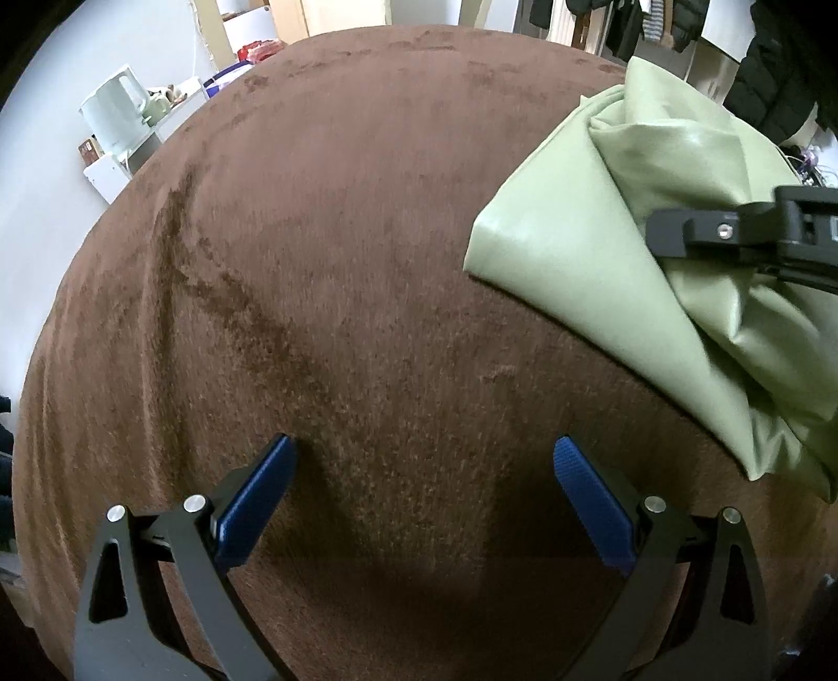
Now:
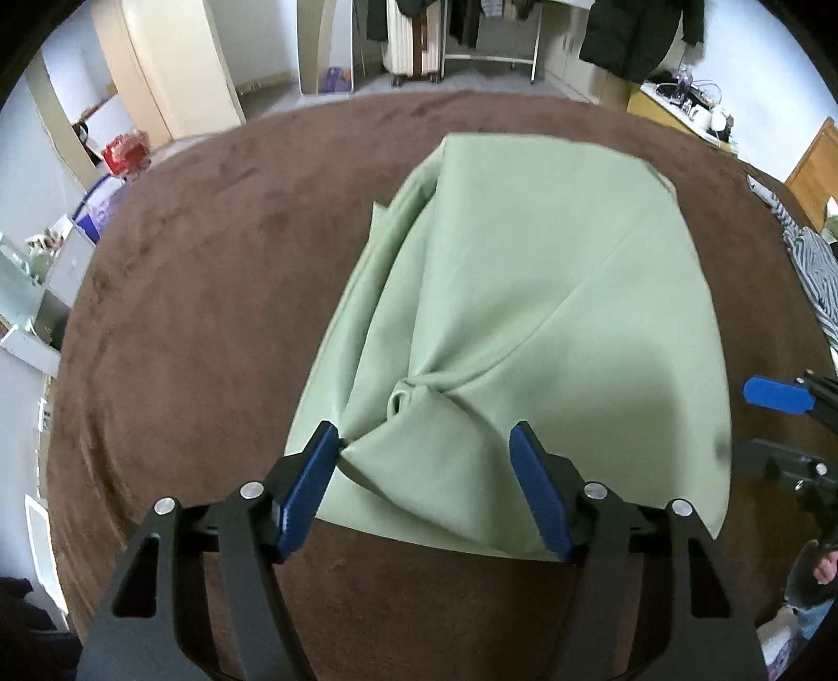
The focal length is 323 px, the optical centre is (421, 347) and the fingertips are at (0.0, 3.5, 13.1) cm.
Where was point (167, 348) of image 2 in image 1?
[333, 121]
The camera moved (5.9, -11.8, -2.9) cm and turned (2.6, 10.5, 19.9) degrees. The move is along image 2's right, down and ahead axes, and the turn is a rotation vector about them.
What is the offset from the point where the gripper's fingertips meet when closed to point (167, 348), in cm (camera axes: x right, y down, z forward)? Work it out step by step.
In image 1: (333, 121)
Lens distortion: too large to triangulate
Estimated depth ≈ 19.9 cm
Right of the camera ≈ -20.4 cm
Down from the camera ≈ 0.1 cm
Offset = (right, down, depth) - fingertips = (-20.4, 0.1, 19.9) - (0.0, 3.5, 13.1) = (-20.4, -3.4, 6.8) cm
Between the fingers? no
